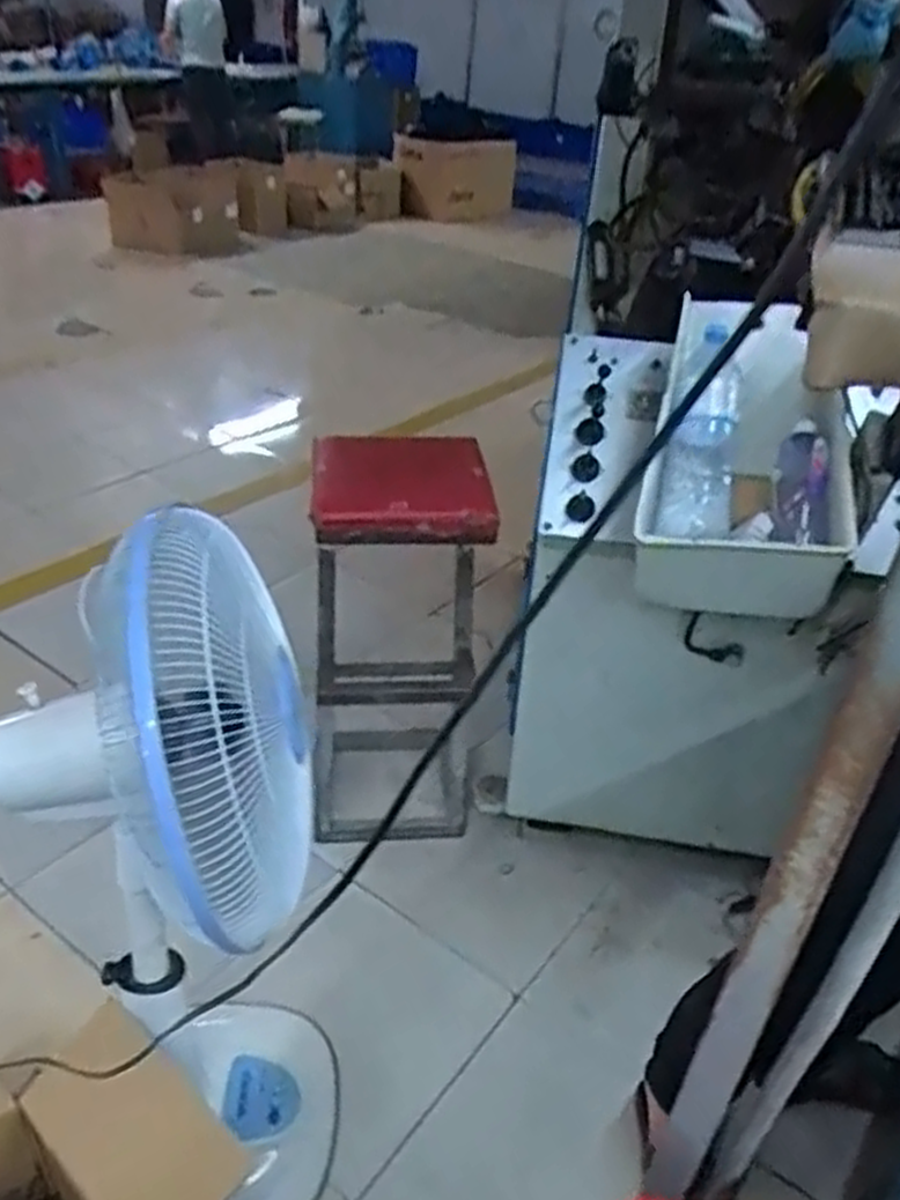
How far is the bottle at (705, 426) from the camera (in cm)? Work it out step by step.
Edge pixels: (708, 323), (692, 539)
Real size ≈ 28.7 cm
Size in the image = √((708 - 692)² + (539 - 323)²) = 217 px
Focal length ≈ 920 px
Depth = focal length × real size / size in the image = 920 × 28.7 / 217 = 121.7 cm
